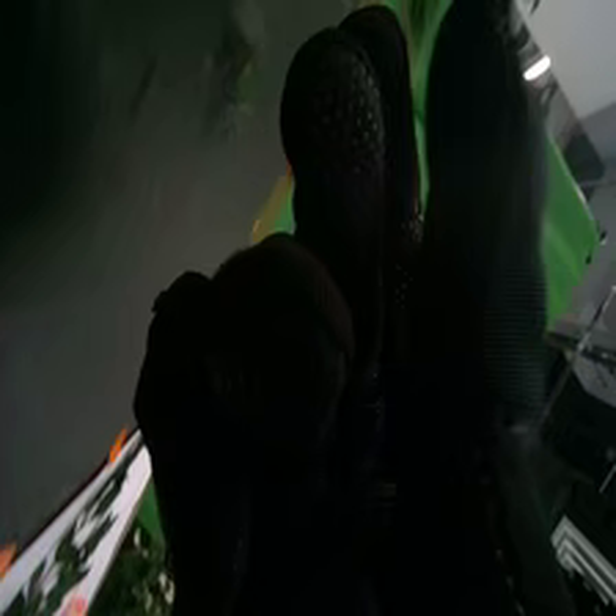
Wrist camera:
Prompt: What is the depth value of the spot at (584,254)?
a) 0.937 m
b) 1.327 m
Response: b) 1.327 m

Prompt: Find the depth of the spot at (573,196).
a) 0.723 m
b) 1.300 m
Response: b) 1.300 m

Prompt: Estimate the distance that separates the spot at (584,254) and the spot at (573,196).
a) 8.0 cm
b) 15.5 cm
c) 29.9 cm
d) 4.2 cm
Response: b) 15.5 cm

